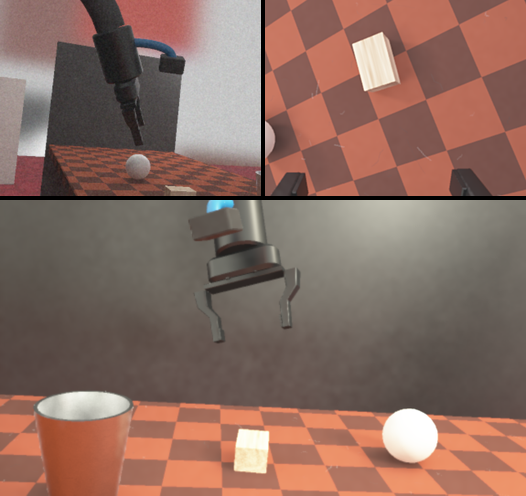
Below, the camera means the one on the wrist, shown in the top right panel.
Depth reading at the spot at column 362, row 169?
230 millimeters
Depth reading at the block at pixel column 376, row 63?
206 millimeters
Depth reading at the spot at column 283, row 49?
259 millimeters
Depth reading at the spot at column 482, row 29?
211 millimeters
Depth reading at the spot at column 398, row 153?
223 millimeters
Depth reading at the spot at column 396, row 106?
225 millimeters
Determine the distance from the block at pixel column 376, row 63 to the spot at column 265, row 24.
169 millimeters
